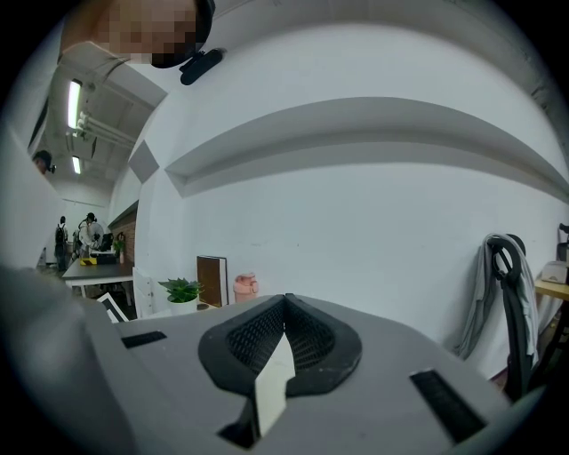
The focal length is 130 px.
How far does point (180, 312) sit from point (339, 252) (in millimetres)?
559

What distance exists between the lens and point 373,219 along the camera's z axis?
0.389 meters

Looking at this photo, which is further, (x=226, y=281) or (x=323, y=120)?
(x=226, y=281)

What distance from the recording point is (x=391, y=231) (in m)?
0.366

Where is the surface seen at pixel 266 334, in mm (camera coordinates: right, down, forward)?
(-13, 76, 81)

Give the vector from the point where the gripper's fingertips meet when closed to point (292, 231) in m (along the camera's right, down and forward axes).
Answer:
(0.035, -0.040, 0.371)

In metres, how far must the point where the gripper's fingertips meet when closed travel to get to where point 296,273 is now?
0.371

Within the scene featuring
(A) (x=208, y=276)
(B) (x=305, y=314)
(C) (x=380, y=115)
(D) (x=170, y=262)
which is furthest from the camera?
(D) (x=170, y=262)

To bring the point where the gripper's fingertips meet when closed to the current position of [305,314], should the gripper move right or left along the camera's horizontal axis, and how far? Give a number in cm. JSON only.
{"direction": "right", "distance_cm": 2.1}

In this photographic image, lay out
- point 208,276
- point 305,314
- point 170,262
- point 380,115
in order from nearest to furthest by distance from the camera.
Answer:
point 305,314
point 380,115
point 208,276
point 170,262

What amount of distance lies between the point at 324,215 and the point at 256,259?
308 mm

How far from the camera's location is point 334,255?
1.384ft

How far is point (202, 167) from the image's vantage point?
2.198 feet

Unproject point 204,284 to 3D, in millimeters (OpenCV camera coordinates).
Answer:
(-365, 260, 533)

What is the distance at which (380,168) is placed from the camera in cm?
39.1

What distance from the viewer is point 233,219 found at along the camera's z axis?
57.3 cm

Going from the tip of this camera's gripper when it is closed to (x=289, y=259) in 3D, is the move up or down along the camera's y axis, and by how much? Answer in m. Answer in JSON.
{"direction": "down", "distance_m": 0.062}

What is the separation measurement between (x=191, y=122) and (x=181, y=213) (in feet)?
1.840

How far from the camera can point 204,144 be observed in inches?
19.11

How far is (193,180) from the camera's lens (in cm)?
71.2

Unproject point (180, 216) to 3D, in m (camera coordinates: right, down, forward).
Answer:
(-0.655, -0.072, 0.721)

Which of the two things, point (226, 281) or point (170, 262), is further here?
point (170, 262)

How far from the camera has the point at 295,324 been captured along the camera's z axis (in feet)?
0.293

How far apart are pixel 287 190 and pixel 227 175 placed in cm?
34.0

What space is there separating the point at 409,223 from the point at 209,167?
95.4 cm

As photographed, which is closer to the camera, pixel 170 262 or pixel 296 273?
pixel 296 273

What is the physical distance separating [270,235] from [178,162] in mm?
655
